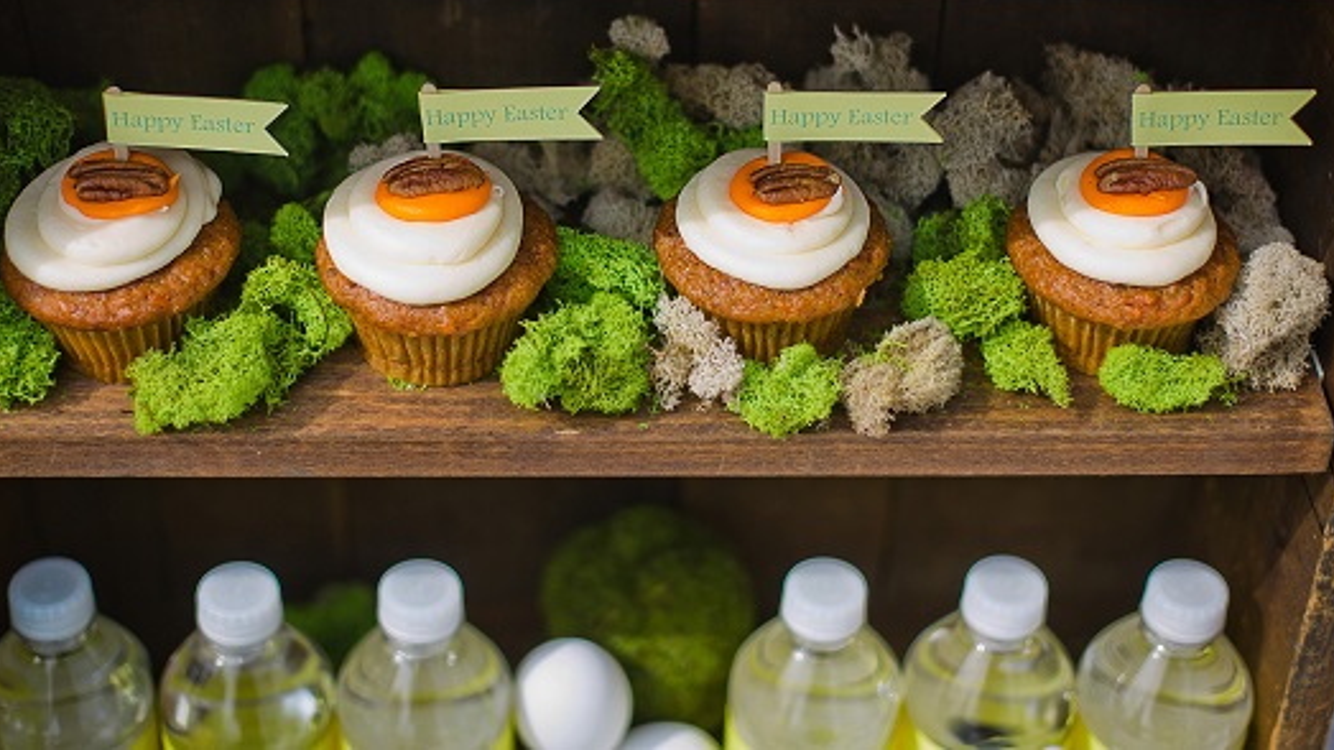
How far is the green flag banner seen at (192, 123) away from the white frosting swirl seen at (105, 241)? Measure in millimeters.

Roughly 46 mm.

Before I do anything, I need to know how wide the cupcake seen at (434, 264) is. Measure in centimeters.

Just about 7.4 cm.

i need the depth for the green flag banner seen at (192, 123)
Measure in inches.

I'd say 35.1 in.

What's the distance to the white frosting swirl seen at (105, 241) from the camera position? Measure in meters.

Around 0.893 m.

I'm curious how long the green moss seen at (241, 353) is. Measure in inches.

Approximately 2.8 in.

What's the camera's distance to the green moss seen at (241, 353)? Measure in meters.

0.899 m from the camera.

